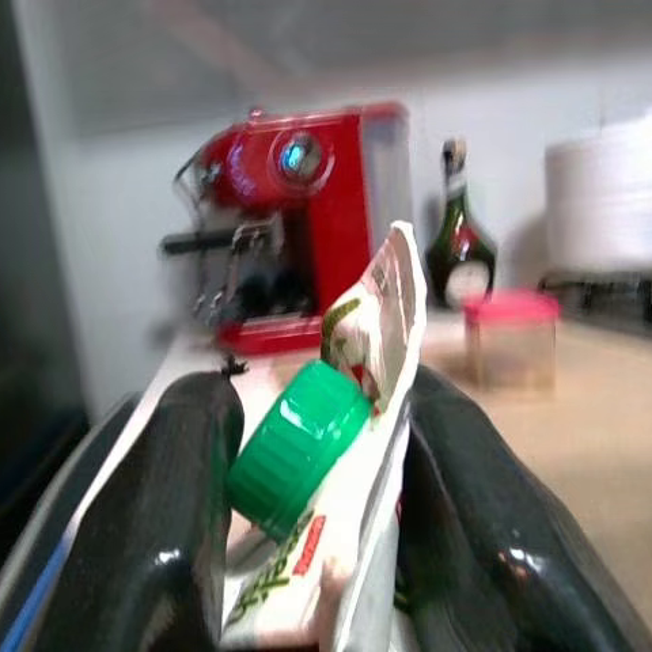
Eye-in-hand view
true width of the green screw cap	1.2 centimetres
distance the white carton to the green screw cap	1.6 centimetres
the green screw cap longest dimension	2.5 centimetres
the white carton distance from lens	6.7 centimetres
